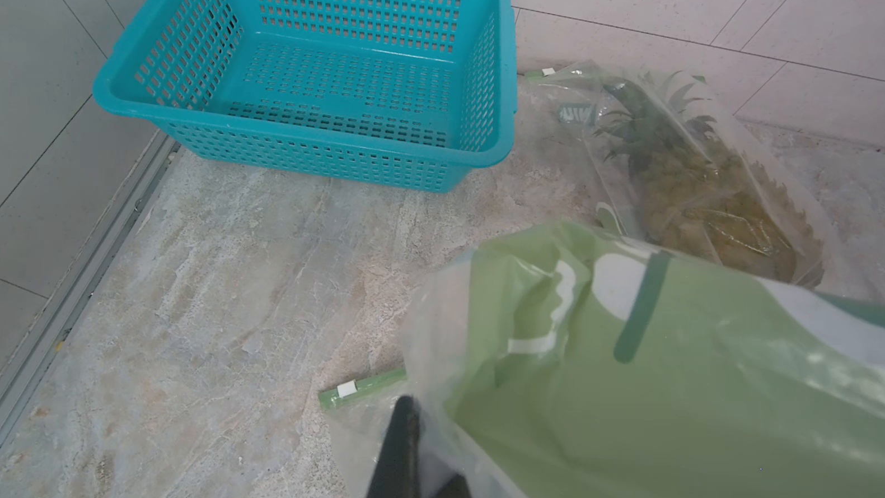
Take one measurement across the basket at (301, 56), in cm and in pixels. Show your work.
True size ≈ 34.7 cm
Edges: (126, 29), (515, 87)
Size in pixels = √((515 − 126)² + (87 − 29)²) = 393 px
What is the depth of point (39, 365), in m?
0.299
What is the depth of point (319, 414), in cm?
29.2
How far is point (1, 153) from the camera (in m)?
0.298
